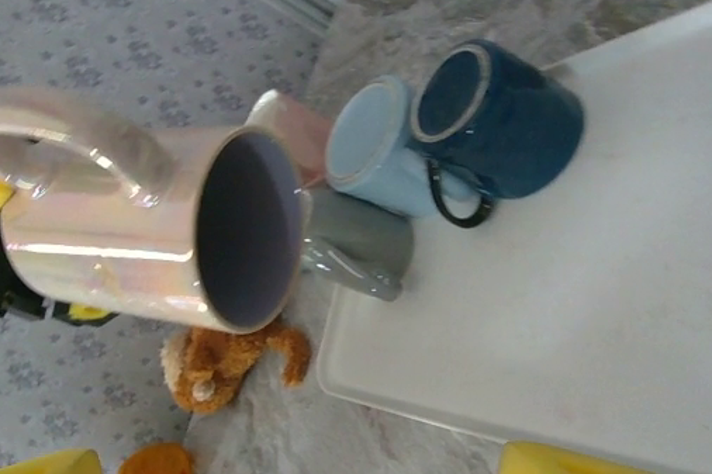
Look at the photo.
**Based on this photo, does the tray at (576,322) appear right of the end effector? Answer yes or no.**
Yes.

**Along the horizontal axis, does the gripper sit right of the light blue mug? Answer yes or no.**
No.

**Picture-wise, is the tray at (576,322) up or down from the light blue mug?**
down

